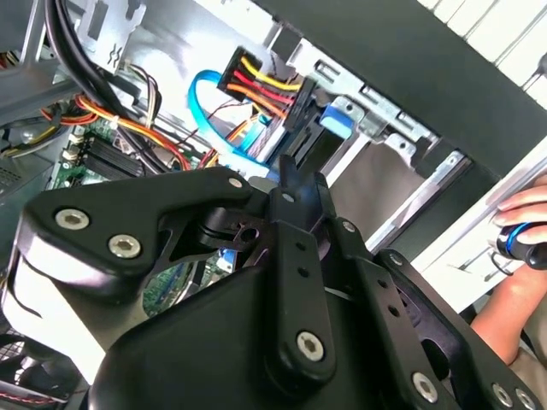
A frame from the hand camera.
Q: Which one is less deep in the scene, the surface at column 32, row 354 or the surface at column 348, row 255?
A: the surface at column 348, row 255
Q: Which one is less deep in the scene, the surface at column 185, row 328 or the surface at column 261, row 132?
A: the surface at column 185, row 328
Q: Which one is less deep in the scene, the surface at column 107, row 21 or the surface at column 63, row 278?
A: the surface at column 63, row 278
